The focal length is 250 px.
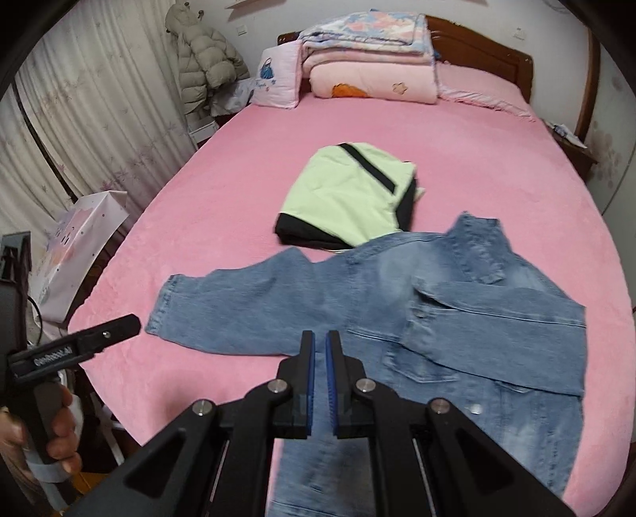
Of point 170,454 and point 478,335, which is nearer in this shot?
point 170,454

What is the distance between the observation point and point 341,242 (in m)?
0.487

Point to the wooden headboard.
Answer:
[497, 56]

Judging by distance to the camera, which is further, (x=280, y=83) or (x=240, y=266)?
(x=280, y=83)

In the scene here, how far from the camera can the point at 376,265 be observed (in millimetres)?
447

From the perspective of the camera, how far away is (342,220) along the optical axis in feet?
1.626

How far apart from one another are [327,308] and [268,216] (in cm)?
30.5

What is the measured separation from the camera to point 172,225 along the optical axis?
66.3 cm

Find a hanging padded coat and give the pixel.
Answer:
(203,56)

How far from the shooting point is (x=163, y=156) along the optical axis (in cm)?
143.3

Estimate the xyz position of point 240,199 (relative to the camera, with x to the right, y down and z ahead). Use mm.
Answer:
(-225, -217, 656)

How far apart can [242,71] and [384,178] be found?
1754mm

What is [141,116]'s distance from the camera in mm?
1105

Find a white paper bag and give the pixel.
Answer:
(80, 247)

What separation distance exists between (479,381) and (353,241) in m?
0.353

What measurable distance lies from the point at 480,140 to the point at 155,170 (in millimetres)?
2018

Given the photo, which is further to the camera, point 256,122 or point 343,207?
point 256,122

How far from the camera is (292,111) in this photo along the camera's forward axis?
983mm

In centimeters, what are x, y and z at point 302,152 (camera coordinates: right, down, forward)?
(-5.3, -40.3, 73.7)

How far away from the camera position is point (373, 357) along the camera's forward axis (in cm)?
36.1
